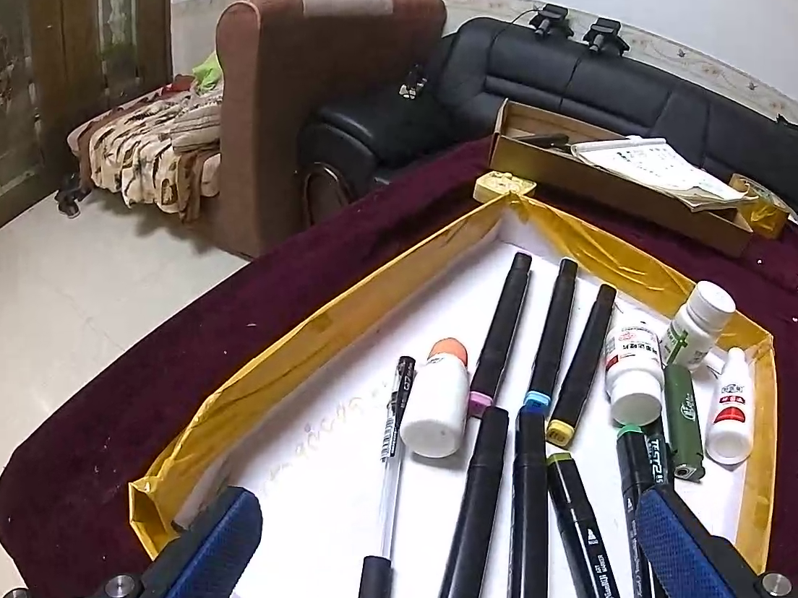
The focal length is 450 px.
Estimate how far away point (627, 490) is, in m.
0.197
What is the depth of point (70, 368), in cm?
103.0
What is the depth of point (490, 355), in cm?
23.6
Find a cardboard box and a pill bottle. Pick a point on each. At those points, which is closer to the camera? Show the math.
Cardboard box: at (724, 232), depth ≈ 39.6 cm
Pill bottle: at (435, 409), depth ≈ 18.7 cm
Depths: 18.7 < 39.6
Closer to the camera: pill bottle
